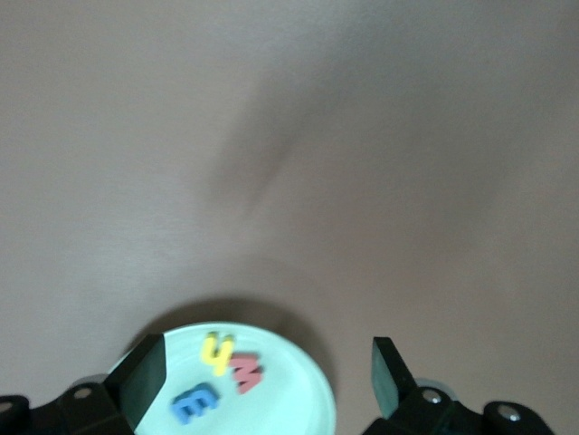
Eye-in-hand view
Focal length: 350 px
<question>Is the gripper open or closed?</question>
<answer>Open</answer>
<question>sideways and vertical correction to aim the gripper at the green plate at <303, 385>?</question>
<answer>right by 2.0 centimetres, down by 9.5 centimetres</answer>
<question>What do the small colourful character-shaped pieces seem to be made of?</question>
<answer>Plastic or foam</answer>
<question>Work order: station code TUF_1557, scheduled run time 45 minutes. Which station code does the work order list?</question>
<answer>TUF_1557</answer>
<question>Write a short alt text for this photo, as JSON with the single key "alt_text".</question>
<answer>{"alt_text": "A pale mint-green round dish holding yellow, red and blue character-shaped pieces, on a plain grey surface between black gripper fingers"}</answer>
